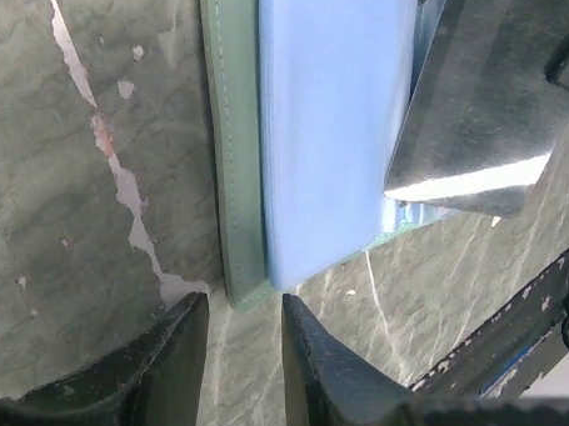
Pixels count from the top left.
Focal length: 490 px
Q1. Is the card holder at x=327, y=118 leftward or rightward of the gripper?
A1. right

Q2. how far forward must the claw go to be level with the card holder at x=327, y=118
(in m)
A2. 0.038 m

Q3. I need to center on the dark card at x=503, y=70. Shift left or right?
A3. right

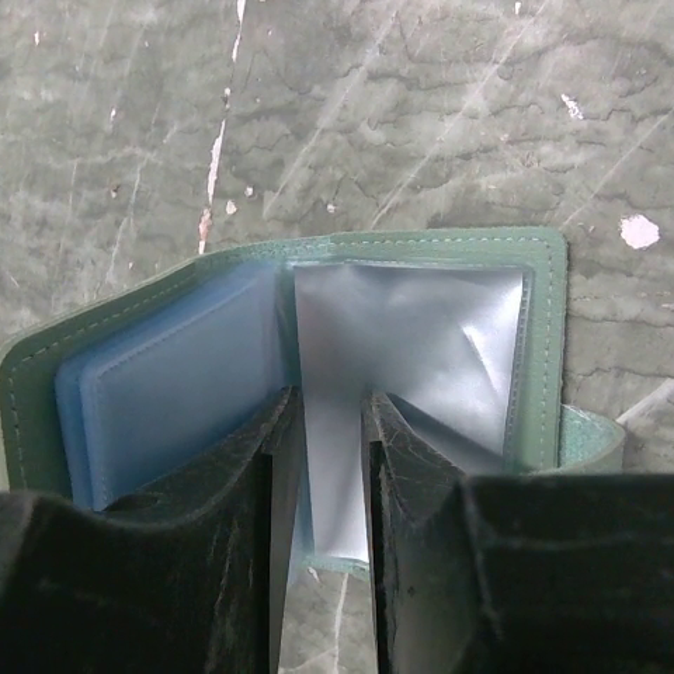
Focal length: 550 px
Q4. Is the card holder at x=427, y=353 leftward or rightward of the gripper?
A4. right

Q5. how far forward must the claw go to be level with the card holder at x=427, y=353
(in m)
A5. 0.005 m

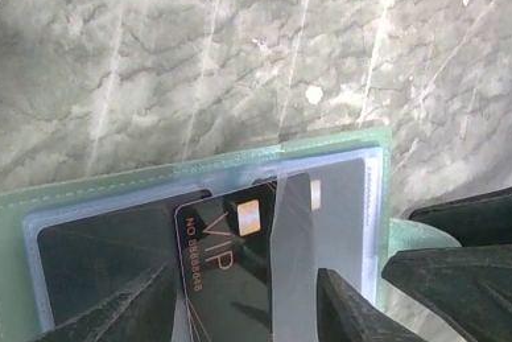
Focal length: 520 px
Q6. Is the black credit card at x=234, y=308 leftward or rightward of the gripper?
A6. left

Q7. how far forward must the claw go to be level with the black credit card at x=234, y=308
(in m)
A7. 0.012 m

